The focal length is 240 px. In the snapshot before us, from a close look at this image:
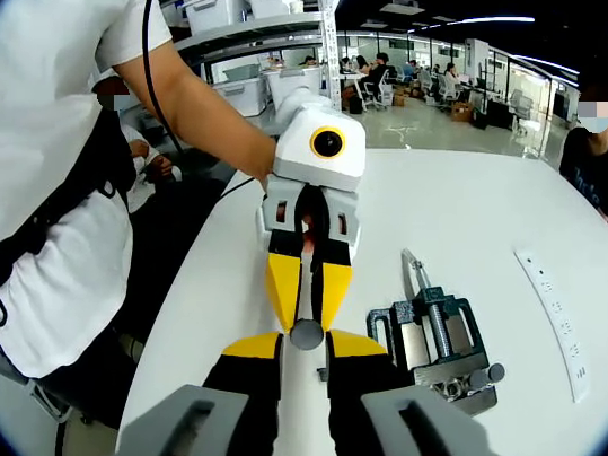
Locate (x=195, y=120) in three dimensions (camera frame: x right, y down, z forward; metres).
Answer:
(-0.150, -0.148, 0.281)

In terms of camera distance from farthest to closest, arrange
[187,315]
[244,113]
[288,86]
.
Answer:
1. [244,113]
2. [288,86]
3. [187,315]

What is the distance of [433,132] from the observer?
2.88 meters

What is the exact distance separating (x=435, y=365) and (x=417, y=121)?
4.06m

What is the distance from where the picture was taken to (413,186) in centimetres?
47.7

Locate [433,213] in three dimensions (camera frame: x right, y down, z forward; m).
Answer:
(0.242, -0.025, 0.399)

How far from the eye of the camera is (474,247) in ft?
1.05

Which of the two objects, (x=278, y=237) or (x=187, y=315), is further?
(x=187, y=315)

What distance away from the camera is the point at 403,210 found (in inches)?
16.43

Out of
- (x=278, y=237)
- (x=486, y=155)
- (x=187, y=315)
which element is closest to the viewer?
(x=278, y=237)

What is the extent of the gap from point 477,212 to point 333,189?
1.191 ft

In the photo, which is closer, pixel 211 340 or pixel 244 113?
pixel 211 340

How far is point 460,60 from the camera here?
12.131ft

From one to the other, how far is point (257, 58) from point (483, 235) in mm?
2888

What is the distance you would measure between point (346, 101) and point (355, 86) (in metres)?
0.32

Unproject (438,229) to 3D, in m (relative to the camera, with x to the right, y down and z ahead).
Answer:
(0.231, 0.004, 0.366)

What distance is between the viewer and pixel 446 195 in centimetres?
44.1

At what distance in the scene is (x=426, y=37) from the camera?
12.009 feet

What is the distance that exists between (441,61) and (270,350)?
21.021 ft

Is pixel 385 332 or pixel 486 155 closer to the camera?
pixel 385 332

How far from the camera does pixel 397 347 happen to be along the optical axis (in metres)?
0.22

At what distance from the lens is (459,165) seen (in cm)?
55.2

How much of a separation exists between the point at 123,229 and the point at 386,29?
6028 mm
